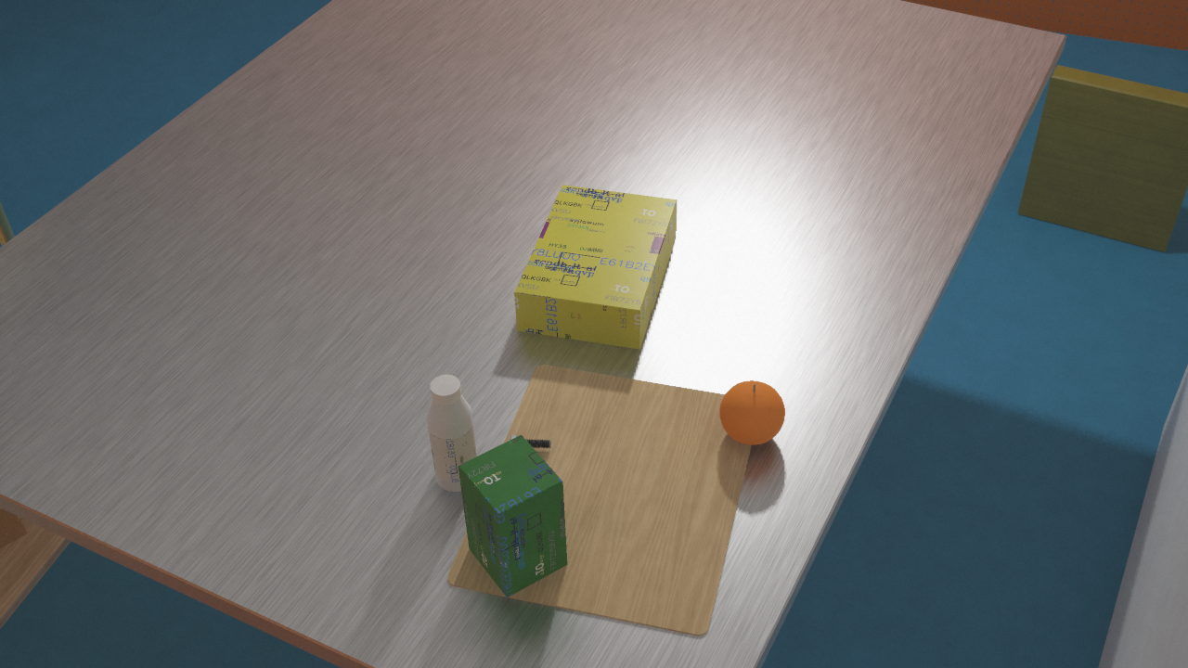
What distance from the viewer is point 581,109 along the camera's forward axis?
6.262 ft

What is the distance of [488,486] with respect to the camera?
3.963 ft

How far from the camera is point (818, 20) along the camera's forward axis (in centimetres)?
208.7

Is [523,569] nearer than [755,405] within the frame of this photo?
Yes

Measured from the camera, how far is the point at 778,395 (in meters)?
1.388

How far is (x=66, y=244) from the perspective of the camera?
66.83 inches

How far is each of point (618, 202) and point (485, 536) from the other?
548mm

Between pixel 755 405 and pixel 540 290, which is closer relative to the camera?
pixel 755 405

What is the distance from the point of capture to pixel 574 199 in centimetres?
164.6

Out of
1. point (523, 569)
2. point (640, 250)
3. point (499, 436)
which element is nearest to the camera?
point (523, 569)

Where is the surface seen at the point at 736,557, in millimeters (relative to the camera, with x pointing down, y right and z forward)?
(221, 141, 1301)

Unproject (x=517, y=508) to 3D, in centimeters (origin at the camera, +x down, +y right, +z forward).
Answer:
(15.9, -7.0, 119.5)

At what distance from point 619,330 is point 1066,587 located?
1.069m

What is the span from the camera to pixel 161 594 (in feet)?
7.159

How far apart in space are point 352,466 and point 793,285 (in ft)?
1.898

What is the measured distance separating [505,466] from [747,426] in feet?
0.929

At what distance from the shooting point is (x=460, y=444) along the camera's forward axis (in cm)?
132.8
